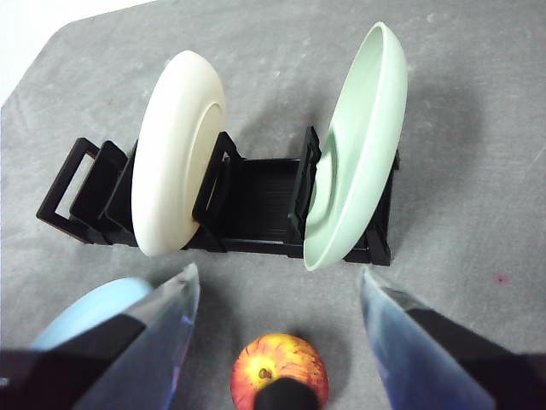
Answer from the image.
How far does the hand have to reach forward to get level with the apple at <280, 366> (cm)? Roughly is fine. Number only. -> 10
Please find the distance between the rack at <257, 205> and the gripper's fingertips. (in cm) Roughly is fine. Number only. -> 31
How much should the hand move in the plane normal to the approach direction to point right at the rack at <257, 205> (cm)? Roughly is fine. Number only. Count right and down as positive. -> -3, 9
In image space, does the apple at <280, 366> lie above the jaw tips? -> no
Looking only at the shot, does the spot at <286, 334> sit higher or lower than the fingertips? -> lower
